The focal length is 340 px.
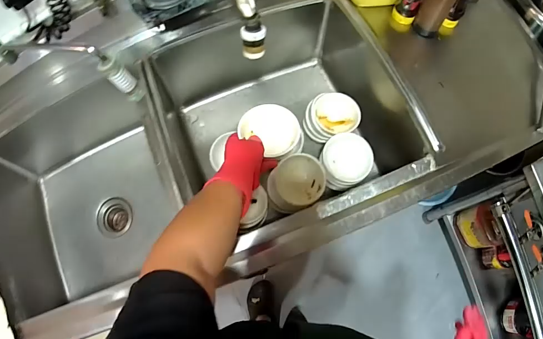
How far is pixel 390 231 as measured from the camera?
137.4 centimetres

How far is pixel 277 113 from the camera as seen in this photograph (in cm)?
64.8

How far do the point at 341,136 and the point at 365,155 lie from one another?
0.225 ft

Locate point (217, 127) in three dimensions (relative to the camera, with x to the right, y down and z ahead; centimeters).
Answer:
(-14.9, -12.0, 95.2)

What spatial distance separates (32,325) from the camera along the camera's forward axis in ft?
1.682

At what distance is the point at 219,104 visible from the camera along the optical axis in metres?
0.964

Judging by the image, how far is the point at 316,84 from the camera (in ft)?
3.211

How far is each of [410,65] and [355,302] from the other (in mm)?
974

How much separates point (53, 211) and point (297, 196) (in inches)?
28.32

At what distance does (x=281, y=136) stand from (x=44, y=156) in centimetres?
79.3

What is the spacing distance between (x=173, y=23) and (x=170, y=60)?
0.171 meters

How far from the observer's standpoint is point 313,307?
127.0cm

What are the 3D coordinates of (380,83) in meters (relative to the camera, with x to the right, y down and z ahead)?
(0.246, -0.200, 0.735)

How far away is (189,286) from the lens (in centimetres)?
29.2

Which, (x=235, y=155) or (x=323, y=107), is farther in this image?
(x=323, y=107)

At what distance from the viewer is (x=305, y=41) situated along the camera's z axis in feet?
3.204

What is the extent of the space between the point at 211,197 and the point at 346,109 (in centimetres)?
50.7

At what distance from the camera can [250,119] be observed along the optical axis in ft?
2.183

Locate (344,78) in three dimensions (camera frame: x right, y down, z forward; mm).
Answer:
(201, -257, 912)
